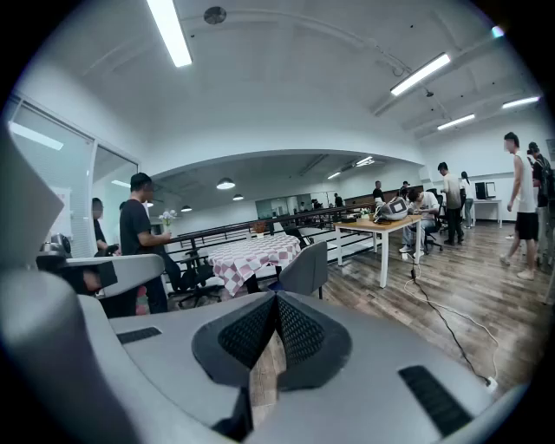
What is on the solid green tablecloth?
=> The tablecloth is checkered, not solid green.
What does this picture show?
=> A fisheye view from a gripper of a bright, open room with several people, tables, chairs and a wood-look floor.
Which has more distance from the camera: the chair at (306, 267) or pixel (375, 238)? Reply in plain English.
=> Of pixel (375, 238) and the chair at (306, 267), the camera is farther from pixel (375, 238).
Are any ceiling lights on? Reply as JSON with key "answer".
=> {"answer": "yes"}
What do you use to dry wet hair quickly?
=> A hair dryer.
